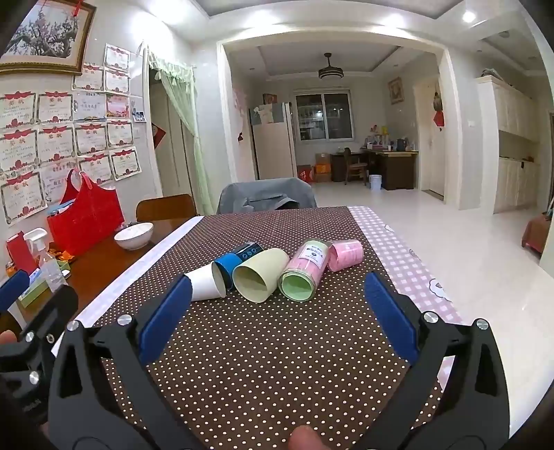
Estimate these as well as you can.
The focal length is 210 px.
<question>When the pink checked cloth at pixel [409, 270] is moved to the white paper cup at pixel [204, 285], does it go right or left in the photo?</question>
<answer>Left</answer>
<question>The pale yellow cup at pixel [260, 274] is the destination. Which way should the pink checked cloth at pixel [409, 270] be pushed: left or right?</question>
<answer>Left</answer>
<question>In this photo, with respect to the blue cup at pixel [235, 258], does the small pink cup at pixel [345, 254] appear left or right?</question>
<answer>Right</answer>
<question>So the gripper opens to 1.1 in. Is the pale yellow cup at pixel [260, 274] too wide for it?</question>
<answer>Yes</answer>
